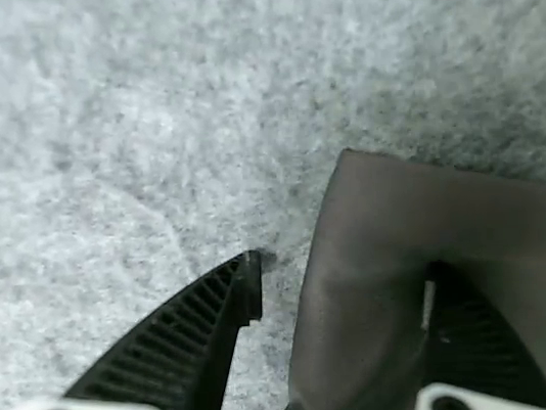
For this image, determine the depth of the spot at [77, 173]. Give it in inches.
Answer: Roughly 4.7 inches from the viewpoint.
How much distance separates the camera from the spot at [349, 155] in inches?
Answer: That's 4.4 inches.
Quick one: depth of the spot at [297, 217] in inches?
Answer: Roughly 4.9 inches from the viewpoint.
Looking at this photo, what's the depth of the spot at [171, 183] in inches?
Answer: It's 4.7 inches away.
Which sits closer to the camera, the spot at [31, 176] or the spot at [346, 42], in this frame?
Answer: It's the spot at [346, 42].
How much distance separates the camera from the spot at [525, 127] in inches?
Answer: 4.2 inches from the camera.
